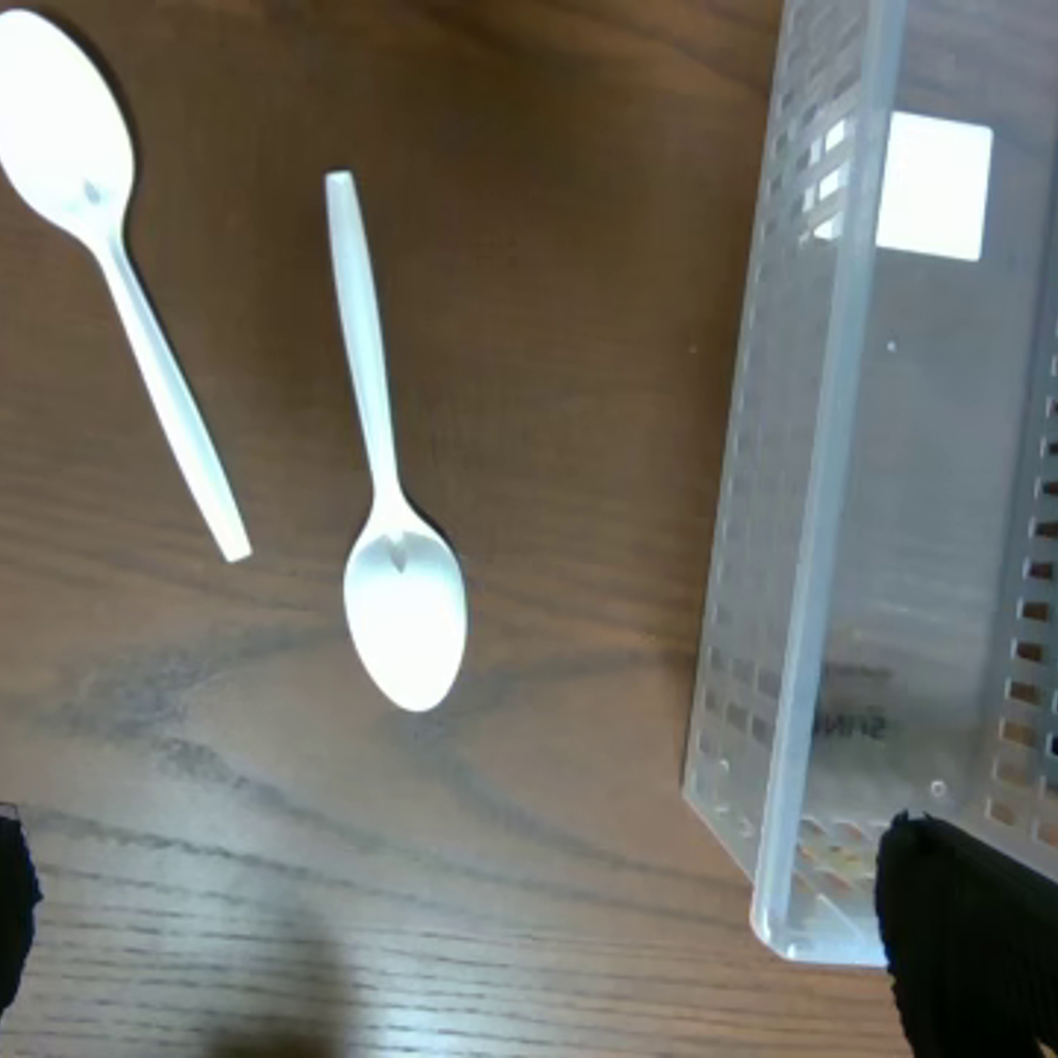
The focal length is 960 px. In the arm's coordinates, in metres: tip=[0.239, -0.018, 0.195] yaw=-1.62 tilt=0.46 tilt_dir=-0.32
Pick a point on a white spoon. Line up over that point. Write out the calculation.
White spoon: pixel (409, 618)
Where the gripper would land: (355, 630)
Offset right in the picture ≈ 0.017 m
Offset up in the picture ≈ 0.005 m
Picture right, in the arm's axes = (cos(yaw), sin(yaw)) = (cos(-1.62), sin(-1.62)) = (-0.049, -0.999)
Picture up, in the arm's axes = (-sin(yaw), cos(yaw)) = (0.999, -0.049)
Move = offset right * picture right + offset up * picture up = 0.017 * (-0.049, -0.999) + 0.005 * (0.999, -0.049) = (0.004, -0.017) m
New position = tip + move = (0.239, -0.018) + (0.004, -0.017) = (0.243, -0.035) m
Distance to move = sqrt(0.004^2 + (-0.017)^2) = 0.017 m
Lined up already (within 0.02 m)? 0.017 < 0.02, so yes
